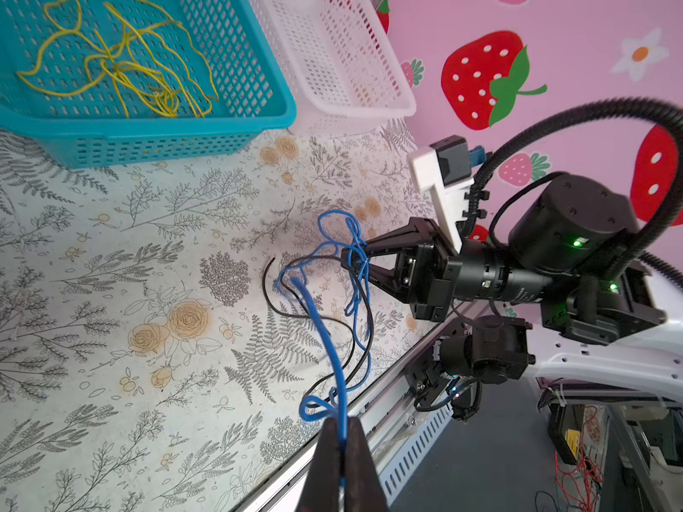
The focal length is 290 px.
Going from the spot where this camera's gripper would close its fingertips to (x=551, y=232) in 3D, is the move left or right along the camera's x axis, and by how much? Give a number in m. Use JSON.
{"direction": "right", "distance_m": 0.165}

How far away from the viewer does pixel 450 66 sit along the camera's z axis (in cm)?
67.2

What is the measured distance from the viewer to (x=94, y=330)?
0.262 meters

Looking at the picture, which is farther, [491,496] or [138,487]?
[491,496]

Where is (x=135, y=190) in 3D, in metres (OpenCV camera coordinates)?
(-0.227, -0.067, 0.320)

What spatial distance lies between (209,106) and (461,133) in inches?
21.74

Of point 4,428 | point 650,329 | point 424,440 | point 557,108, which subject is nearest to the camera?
point 4,428

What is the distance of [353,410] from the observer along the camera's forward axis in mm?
383

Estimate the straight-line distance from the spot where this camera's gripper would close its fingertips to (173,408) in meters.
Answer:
0.260

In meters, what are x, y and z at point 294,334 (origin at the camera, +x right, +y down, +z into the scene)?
(-0.062, 0.097, 0.370)

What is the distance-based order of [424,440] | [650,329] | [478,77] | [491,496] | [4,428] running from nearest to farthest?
[4,428], [650,329], [424,440], [491,496], [478,77]

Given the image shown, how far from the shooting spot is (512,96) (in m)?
0.600

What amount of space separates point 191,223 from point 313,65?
1.302 ft

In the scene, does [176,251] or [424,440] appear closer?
[176,251]

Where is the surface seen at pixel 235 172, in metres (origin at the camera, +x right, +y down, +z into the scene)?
(-0.146, -0.105, 0.398)

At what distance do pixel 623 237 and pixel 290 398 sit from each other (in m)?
0.348

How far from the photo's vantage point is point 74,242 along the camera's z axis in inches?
10.83

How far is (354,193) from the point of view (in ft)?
1.715

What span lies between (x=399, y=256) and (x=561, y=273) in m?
0.140

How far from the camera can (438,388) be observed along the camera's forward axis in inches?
18.65

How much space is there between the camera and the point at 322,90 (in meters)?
0.556

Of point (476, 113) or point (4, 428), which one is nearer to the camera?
point (4, 428)

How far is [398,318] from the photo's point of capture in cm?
48.8

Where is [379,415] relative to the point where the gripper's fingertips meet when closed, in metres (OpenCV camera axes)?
(0.055, 0.162, 0.313)

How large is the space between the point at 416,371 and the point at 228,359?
0.295 m

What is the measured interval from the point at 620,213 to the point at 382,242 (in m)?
0.185

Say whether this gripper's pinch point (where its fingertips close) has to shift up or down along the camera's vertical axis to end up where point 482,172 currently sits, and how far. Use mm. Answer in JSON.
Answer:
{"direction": "up", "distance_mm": 120}
